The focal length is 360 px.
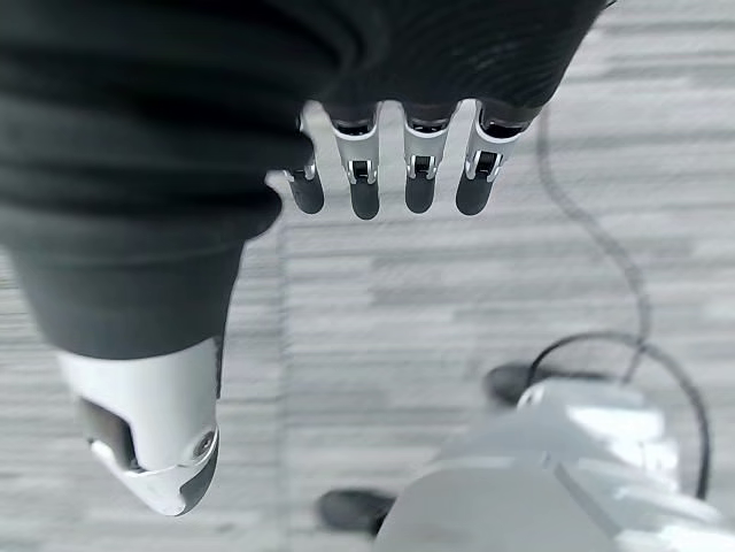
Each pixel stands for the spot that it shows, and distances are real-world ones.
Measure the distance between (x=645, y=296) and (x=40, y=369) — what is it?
1071mm

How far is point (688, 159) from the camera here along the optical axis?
583mm

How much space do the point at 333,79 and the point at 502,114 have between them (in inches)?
2.46

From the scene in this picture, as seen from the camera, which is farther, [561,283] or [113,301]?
[561,283]

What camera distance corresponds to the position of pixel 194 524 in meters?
0.63

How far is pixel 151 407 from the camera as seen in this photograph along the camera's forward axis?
70 mm

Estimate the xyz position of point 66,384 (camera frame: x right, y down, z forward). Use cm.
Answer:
(-52.9, 16.9, 68.3)

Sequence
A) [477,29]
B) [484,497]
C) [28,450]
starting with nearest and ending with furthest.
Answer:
1. [477,29]
2. [484,497]
3. [28,450]

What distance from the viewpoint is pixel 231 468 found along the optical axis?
0.63m

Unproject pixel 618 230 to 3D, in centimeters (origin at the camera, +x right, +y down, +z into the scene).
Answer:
(43.6, -10.3, 58.5)

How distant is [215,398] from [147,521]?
29.05 inches

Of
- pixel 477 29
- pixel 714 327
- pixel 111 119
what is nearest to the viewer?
pixel 111 119

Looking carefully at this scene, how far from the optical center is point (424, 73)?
0.252 ft

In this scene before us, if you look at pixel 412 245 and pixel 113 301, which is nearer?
pixel 113 301

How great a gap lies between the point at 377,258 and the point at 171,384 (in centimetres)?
56.8

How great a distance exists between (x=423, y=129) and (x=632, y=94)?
0.70 m

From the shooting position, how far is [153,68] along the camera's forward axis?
0.04 meters

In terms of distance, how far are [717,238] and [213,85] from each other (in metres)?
0.80

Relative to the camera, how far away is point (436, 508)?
25.2cm

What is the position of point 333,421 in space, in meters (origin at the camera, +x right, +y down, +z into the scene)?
(-0.025, 0.215, 0.613)

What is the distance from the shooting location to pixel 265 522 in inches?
24.17

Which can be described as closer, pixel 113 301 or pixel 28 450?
pixel 113 301

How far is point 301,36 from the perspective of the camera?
55mm
